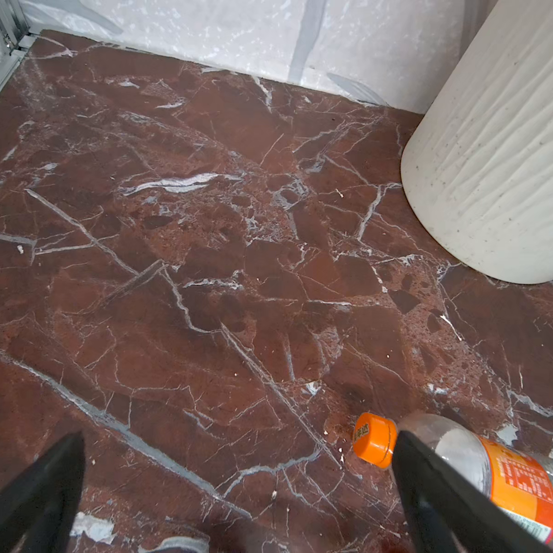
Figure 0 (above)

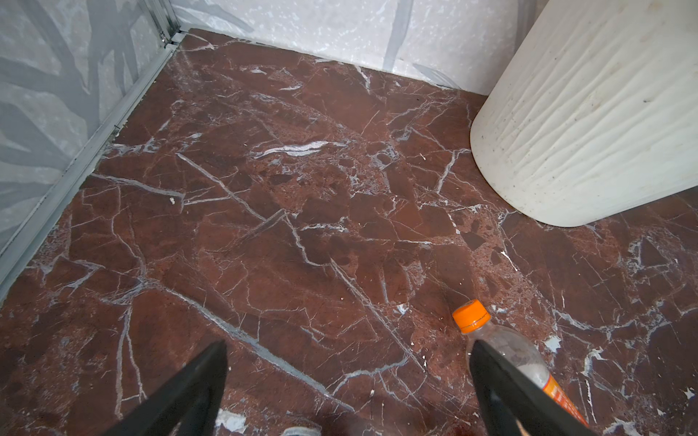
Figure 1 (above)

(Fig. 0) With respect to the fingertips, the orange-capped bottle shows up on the right side of the frame.
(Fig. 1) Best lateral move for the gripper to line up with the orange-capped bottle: right.
